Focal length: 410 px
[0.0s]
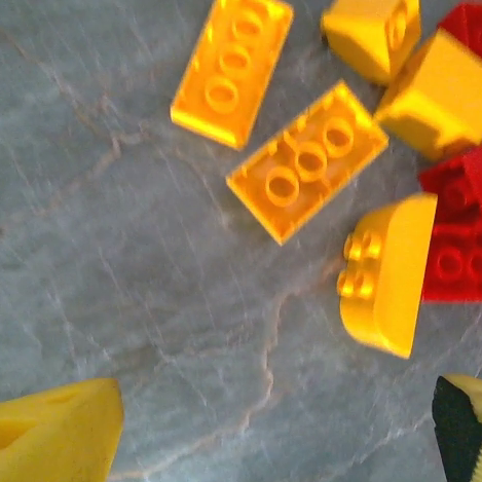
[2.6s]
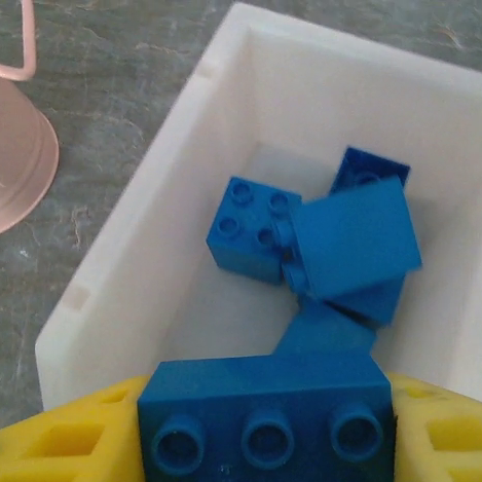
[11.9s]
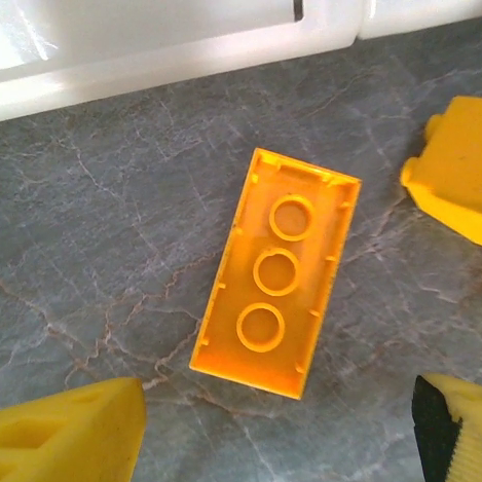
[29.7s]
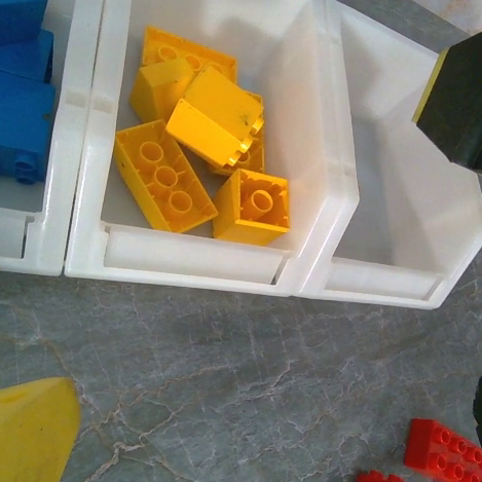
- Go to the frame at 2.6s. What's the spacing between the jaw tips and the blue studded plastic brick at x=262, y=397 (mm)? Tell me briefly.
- 24 mm from the fingertips.
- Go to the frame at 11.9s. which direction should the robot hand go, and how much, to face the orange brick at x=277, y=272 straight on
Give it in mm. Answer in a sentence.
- Shift 1 mm right and 16 mm up.
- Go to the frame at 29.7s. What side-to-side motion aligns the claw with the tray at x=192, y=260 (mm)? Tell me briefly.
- Best guess: 40 mm left.
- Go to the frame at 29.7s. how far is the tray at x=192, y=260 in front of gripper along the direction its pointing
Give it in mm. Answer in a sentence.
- I'd say 107 mm.
